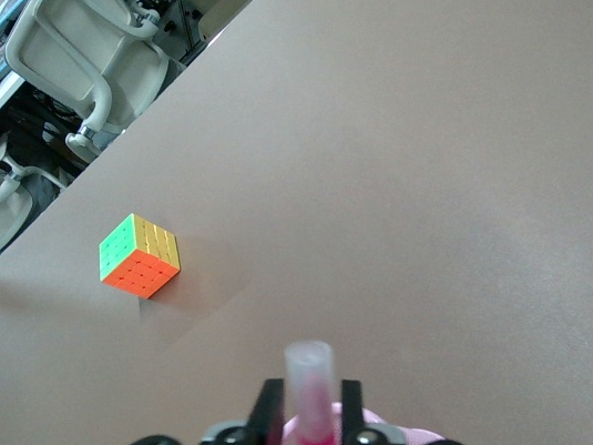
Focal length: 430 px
Q1. Estimate the cube's real width, not how big it looks in the image. [mm] Leave out the unit.
A1. 87

Q2. Of the two, the cube and the pink marker, which is closest to the camera?
A2. pink marker

